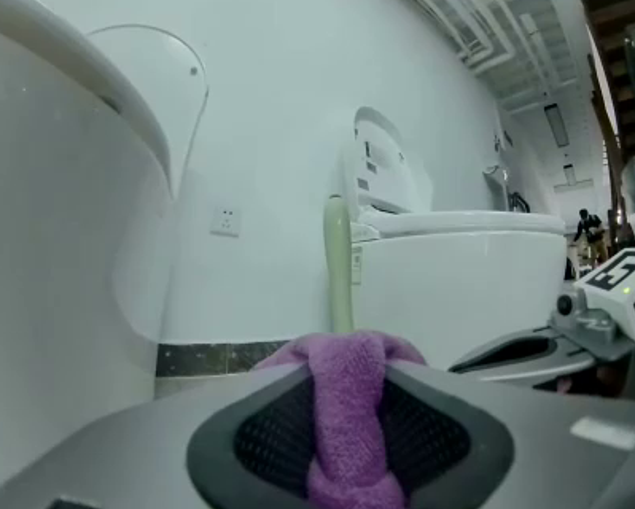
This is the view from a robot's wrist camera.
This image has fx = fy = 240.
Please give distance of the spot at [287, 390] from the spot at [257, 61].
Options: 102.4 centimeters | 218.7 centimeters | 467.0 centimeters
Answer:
102.4 centimeters
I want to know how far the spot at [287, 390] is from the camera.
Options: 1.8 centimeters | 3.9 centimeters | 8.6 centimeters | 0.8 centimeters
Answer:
8.6 centimeters
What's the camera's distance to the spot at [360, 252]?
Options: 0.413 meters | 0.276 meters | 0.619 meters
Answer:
0.619 meters
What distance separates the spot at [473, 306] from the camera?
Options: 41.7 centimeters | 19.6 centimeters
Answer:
41.7 centimeters
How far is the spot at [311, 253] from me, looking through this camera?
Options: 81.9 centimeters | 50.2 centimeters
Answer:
81.9 centimeters
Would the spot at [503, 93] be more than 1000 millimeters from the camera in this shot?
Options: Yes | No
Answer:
Yes
